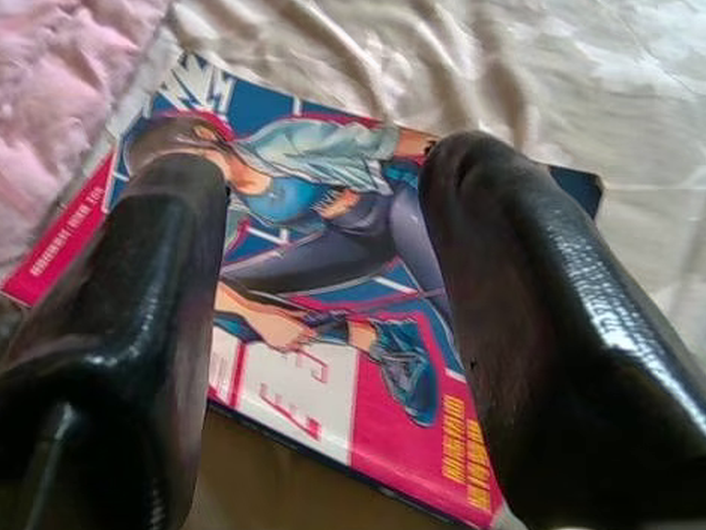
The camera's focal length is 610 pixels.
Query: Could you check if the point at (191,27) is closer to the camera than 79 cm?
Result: yes
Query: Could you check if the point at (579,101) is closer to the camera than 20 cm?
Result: no
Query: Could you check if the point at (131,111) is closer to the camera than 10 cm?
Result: no
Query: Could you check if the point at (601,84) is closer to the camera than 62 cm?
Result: yes
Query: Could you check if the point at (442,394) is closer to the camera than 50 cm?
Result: yes
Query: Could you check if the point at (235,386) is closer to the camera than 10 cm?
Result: no
